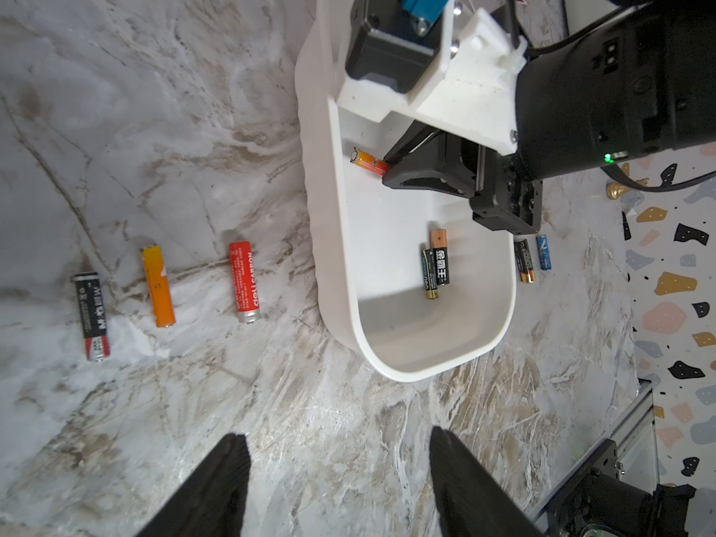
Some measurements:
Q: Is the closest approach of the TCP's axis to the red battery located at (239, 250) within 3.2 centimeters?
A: No.
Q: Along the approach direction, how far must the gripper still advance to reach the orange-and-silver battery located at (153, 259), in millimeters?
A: About 95 millimeters.
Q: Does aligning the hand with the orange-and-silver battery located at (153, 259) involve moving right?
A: No.
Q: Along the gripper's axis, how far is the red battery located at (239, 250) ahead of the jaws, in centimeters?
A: About 11.6 centimeters.
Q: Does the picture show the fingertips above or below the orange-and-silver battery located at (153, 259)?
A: Below.
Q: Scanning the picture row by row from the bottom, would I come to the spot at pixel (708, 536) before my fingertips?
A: Yes.
